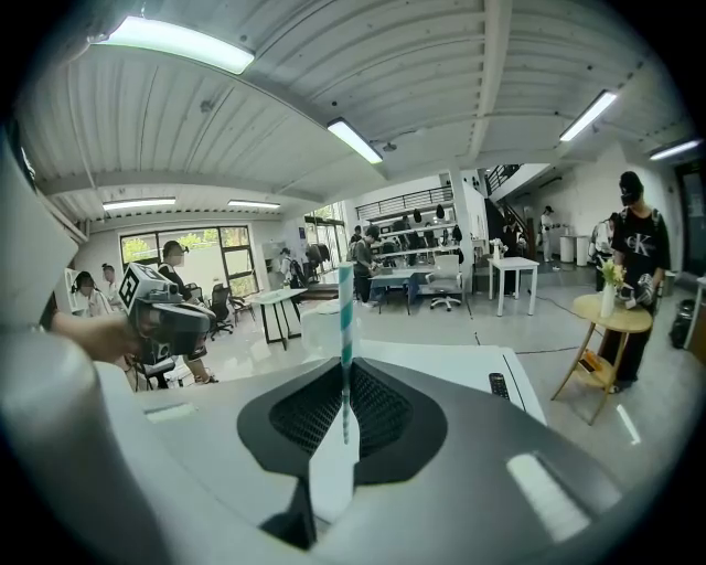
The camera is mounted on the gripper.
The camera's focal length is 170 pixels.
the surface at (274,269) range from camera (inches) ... 195.2
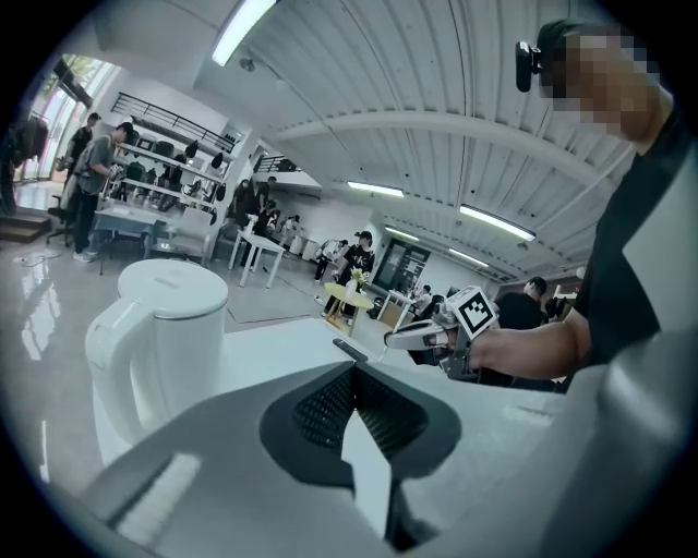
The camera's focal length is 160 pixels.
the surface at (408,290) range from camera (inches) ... 156.4
